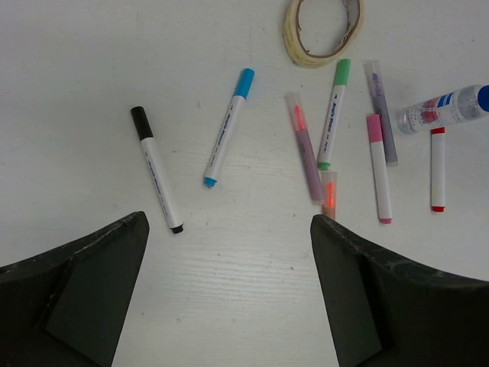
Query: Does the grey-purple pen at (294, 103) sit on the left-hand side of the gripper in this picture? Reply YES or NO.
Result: NO.
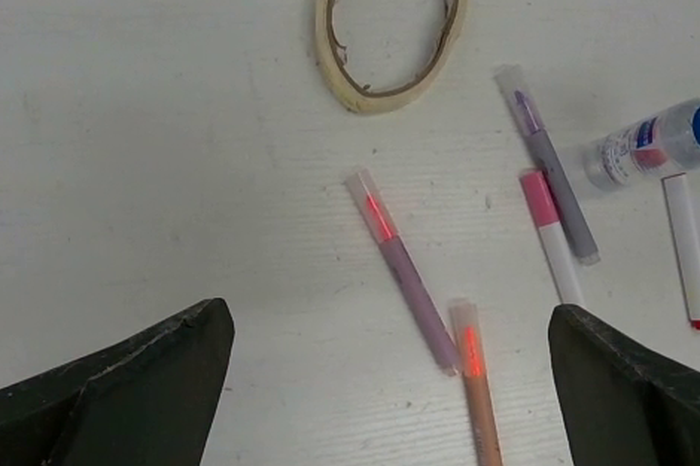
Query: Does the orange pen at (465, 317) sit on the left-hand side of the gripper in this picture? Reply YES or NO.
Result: NO.
